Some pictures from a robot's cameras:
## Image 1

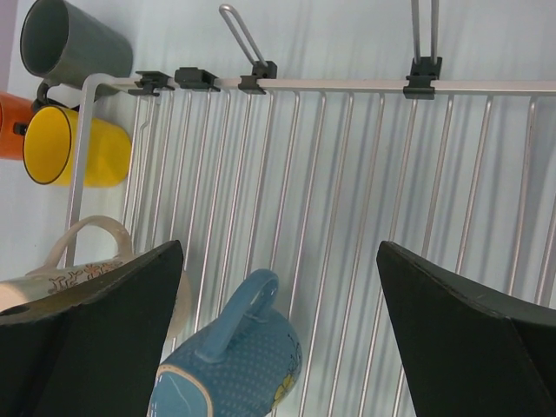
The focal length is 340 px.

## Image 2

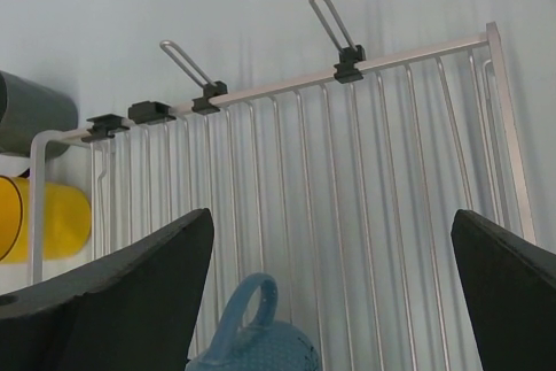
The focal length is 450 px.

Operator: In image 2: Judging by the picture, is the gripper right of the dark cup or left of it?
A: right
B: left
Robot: A
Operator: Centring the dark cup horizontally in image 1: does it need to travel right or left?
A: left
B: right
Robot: B
